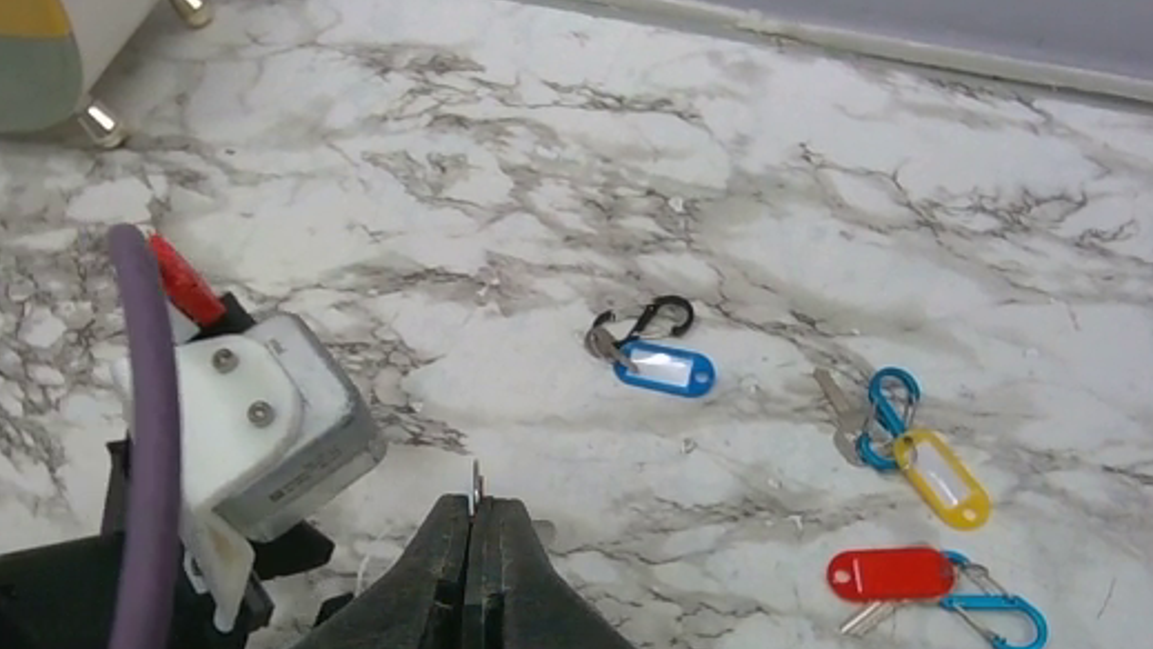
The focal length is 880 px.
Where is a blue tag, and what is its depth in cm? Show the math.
Position in the image: (669, 370)
Edges: (631, 362), (713, 379)
Size in pixels = sqrt((713 - 631)**2 + (379 - 362)**2) = 84 px
True size ~ 4.0 cm
Depth = focal length * true size / size in pixels = 880 * 4.0 / 84 = 41.9 cm
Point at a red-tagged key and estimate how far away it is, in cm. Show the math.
Position in the image: (905, 570)
Edges: (827, 577), (954, 572)
Size in pixels = sqrt((954 - 827)**2 + (577 - 572)**2) = 127 px
True size ~ 4.9 cm
Depth = focal length * true size / size in pixels = 880 * 4.9 / 127 = 34.0 cm
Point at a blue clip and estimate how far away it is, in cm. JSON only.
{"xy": [891, 414], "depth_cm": 39.1}
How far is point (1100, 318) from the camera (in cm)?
41.3
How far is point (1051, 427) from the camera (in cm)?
38.7
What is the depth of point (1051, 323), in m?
0.415
